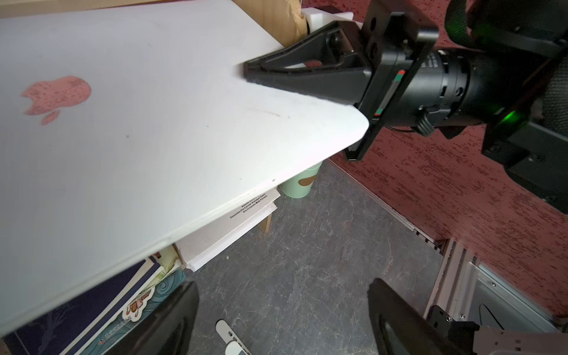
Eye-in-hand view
Query: dist the point at [153, 147] to the apple logo at [55, 98] in meters?
Result: 0.071m
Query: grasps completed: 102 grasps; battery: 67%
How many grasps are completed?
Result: 102 grasps
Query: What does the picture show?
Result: A black robotic gripper holds the corner of a flat white object with a reddish apple logo, above a grey surface with other items on it.
Query: How far back from the lens is the point at [153, 147] in meters?
Result: 0.112m
Query: What is the distance between the camera and the surface at [197, 149] in meters?
Result: 0.115m
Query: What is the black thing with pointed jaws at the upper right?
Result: It is a robotic gripper.
Query: Camera distance of the apple logo at [55, 98] in meters?
Result: 0.120m
